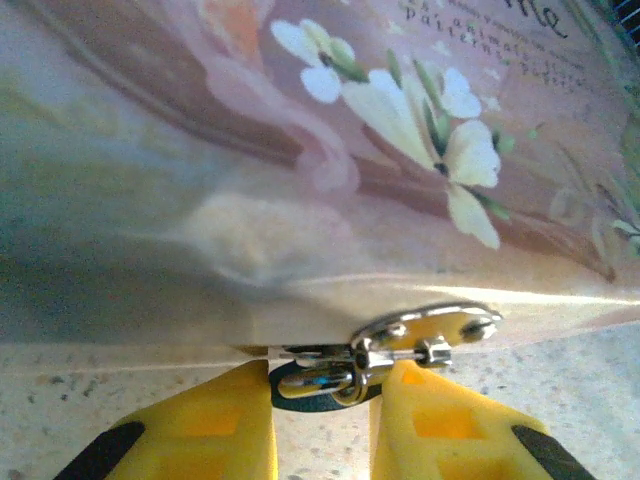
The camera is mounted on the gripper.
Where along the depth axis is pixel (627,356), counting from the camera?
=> Approximately 0.243 metres
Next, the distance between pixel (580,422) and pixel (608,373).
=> Approximately 0.047 metres
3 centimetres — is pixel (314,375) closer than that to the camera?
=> No
